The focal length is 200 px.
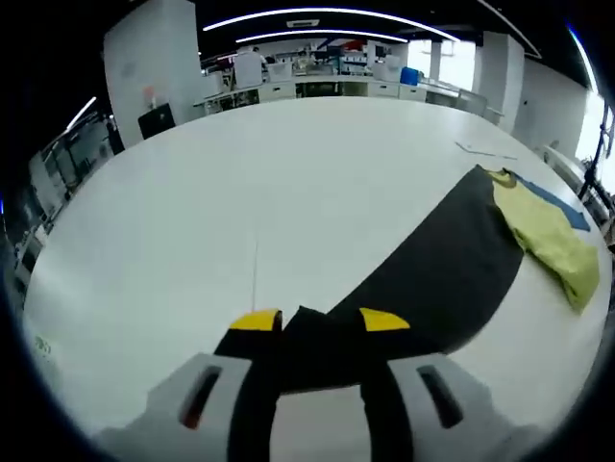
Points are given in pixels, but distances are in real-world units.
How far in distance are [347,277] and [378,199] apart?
11.7 centimetres

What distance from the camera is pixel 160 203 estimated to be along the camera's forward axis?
27.4 centimetres

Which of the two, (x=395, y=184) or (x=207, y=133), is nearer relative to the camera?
(x=395, y=184)

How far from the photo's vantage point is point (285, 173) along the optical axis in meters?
0.297

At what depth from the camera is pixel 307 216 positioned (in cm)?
22.8

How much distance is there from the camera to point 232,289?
0.544 ft

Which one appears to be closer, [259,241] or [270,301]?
[270,301]

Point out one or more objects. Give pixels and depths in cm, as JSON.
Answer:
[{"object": "worktop", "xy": [288, 183], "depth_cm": 27.8}, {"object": "dark sleeve", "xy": [437, 274], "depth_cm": 16.2}]

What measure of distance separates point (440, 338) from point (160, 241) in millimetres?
326

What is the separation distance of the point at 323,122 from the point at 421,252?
0.426 metres

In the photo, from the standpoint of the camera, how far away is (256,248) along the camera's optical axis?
19.9 centimetres

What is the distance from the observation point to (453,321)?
128 millimetres

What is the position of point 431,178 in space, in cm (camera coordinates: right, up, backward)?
(18.2, 7.5, -27.7)

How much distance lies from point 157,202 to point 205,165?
12.6 centimetres

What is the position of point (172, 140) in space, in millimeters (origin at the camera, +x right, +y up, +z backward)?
(-542, 323, -570)

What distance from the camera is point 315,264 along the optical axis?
7.18 inches

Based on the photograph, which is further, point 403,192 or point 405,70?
point 405,70

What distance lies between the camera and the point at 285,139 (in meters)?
0.405
